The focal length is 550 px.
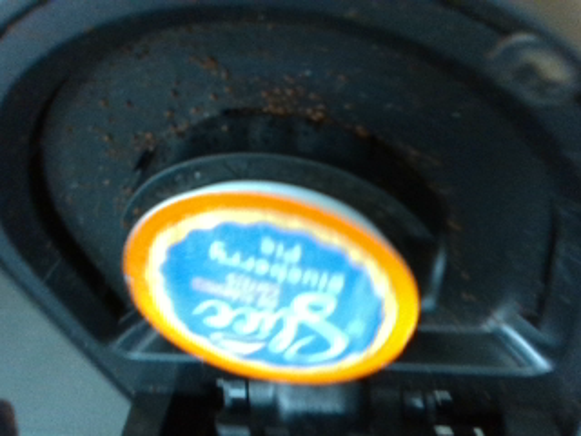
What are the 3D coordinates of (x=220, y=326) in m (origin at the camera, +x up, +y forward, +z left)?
(-0.020, 0.101, 0.014)

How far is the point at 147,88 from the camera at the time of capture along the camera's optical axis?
0.085 metres

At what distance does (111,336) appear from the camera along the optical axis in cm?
13.6

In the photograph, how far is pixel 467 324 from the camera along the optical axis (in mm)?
120

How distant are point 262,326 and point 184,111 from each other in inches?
1.56

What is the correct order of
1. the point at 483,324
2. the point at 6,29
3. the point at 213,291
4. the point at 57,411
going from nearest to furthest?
the point at 6,29
the point at 213,291
the point at 483,324
the point at 57,411

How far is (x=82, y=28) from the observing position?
7.0 centimetres

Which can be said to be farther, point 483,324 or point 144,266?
point 483,324

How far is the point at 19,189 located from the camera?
0.102 metres

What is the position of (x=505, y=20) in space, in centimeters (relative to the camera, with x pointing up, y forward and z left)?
(2.1, 6.0, -2.2)

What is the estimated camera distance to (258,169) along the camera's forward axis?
0.273ft

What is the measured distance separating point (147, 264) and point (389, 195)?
0.043 metres

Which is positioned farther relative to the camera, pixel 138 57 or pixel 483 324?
pixel 483 324

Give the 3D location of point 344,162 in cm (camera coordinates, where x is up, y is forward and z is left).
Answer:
(0.8, 8.3, -0.7)

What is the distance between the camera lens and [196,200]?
0.282 feet

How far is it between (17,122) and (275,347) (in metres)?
0.058

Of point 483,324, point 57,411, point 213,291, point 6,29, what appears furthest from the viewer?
point 57,411

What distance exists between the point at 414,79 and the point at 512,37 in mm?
17

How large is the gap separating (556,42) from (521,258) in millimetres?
50

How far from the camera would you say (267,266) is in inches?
3.52

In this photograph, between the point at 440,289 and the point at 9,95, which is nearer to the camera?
the point at 9,95

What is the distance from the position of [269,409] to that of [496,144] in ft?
0.282

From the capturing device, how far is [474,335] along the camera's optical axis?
120 millimetres
